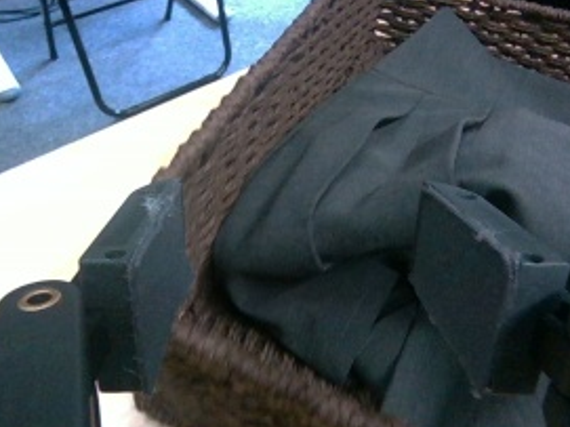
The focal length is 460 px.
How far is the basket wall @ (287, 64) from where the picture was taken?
241 millimetres.
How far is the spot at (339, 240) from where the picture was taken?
199 millimetres.
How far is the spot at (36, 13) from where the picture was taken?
1544 millimetres.
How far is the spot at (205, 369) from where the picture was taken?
136 millimetres.
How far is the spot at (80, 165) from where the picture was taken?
329 millimetres.
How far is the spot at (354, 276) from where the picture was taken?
234 millimetres.
